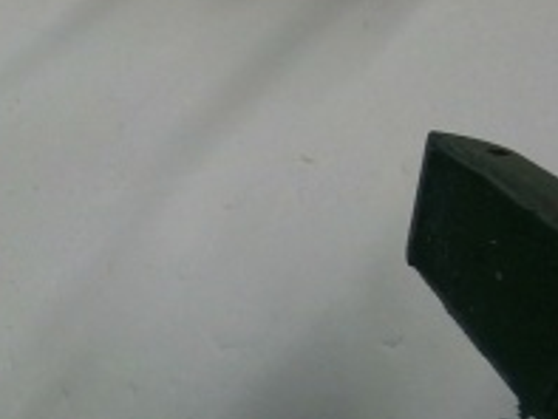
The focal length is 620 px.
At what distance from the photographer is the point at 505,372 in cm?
9.5

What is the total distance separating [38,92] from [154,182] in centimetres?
6.9

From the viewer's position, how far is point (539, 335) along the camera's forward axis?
3.48 inches

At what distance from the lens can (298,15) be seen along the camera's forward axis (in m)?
0.21

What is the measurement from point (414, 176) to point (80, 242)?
0.295 feet

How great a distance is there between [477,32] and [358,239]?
0.08 m

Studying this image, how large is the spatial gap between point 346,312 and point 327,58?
0.286 feet

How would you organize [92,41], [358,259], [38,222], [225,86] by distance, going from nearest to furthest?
[358,259], [38,222], [225,86], [92,41]

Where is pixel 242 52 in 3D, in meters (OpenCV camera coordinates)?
(-0.013, -0.052, 0.203)

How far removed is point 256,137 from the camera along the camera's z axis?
17.9 cm

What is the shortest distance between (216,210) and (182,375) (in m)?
0.05

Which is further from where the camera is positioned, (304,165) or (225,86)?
(225,86)

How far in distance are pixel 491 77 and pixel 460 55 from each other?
0.01 metres

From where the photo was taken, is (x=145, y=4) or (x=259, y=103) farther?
(x=145, y=4)

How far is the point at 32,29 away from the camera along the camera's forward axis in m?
0.23

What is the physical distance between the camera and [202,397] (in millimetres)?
134

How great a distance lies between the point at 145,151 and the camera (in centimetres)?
18.2

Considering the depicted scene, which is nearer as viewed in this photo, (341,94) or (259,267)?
(259,267)

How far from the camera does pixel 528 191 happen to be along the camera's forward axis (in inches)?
3.64

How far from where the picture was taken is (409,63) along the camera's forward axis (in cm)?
18.8

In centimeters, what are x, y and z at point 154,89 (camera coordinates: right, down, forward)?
(-4.1, -4.0, 19.9)

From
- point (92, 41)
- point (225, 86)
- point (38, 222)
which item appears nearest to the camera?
point (38, 222)

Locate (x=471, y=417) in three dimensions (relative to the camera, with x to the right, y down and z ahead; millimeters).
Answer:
(36, 40, 126)
